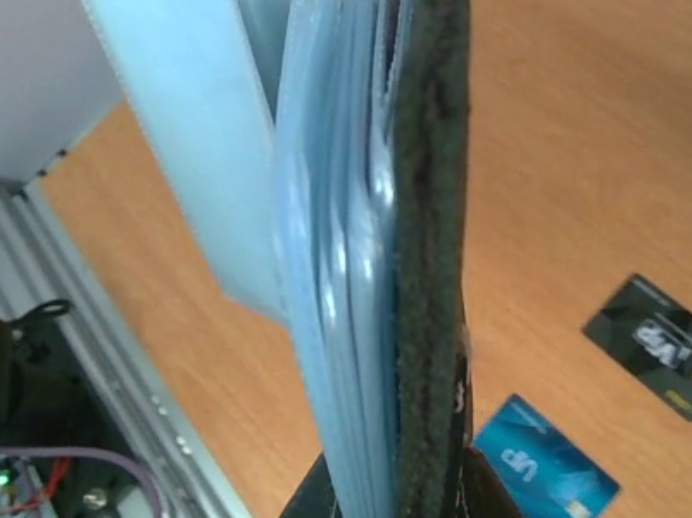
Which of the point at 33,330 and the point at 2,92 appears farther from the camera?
the point at 2,92

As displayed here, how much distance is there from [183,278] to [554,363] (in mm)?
311

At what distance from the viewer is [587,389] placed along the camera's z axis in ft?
1.35

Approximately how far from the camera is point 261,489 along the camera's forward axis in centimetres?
47.6

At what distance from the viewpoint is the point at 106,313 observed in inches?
23.55

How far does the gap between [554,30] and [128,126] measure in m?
0.41

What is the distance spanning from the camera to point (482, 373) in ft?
1.45

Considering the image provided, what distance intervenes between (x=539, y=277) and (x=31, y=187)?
1.721 feet

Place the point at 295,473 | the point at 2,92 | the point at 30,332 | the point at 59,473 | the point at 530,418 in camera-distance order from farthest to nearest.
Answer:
1. the point at 2,92
2. the point at 30,332
3. the point at 59,473
4. the point at 295,473
5. the point at 530,418

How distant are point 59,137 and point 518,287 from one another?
54.8 centimetres

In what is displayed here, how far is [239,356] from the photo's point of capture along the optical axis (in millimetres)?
525

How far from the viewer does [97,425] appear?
0.55 m

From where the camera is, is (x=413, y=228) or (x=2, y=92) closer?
(x=413, y=228)

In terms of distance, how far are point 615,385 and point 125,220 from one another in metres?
0.44

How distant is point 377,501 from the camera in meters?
0.07

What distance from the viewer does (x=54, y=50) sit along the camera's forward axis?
69.9 centimetres

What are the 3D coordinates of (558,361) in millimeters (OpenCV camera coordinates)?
(136, 65, 425)

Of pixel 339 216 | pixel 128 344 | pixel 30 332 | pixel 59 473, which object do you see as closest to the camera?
pixel 339 216

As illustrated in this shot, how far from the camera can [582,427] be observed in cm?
40.4

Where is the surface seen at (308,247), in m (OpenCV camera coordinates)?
(-0.003, -0.001, 0.060)

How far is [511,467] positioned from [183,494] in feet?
0.78

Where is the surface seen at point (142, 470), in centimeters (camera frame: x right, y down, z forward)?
(-14.8, 15.5, 51.1)

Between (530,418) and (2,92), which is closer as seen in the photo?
(530,418)
